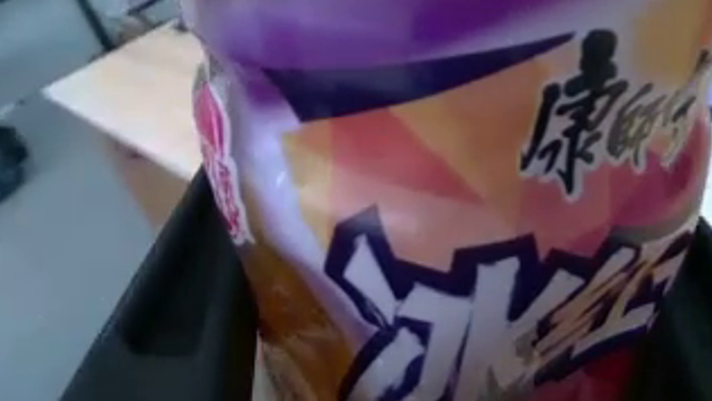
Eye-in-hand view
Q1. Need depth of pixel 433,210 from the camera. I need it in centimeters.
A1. 6.8

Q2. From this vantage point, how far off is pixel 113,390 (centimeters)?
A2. 7.7

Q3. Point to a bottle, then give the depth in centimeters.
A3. 485,163, 6.6 cm

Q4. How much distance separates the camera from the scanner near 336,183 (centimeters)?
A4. Can't see any scanner.

